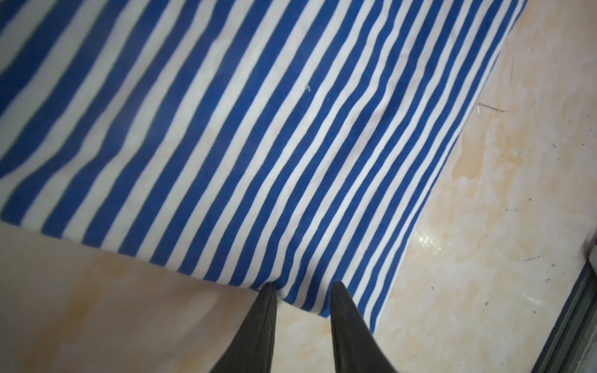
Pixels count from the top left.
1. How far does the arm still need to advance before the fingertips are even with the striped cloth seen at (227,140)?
approx. 1.4 centimeters
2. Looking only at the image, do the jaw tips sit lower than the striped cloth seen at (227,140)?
yes
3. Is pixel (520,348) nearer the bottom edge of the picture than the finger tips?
yes
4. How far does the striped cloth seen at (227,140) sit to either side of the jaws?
2.7 centimeters to the left
